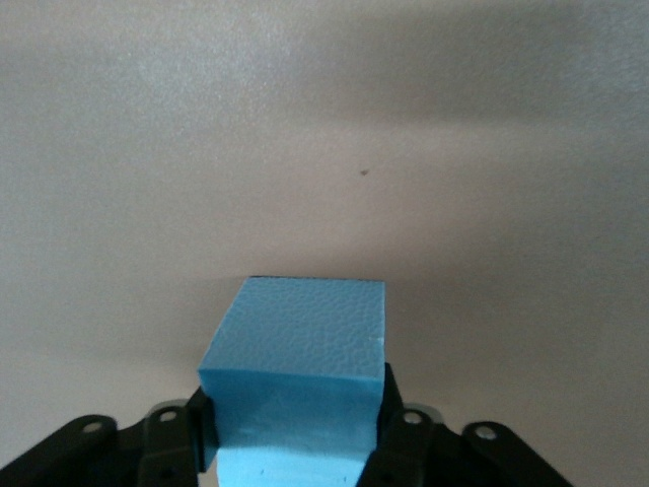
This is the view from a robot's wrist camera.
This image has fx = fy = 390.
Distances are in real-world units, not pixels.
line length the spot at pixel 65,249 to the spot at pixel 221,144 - 9.0 cm.
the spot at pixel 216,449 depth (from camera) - 13.4 cm.
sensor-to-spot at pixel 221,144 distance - 14.1 cm.
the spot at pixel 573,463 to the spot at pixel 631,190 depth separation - 5.3 cm.
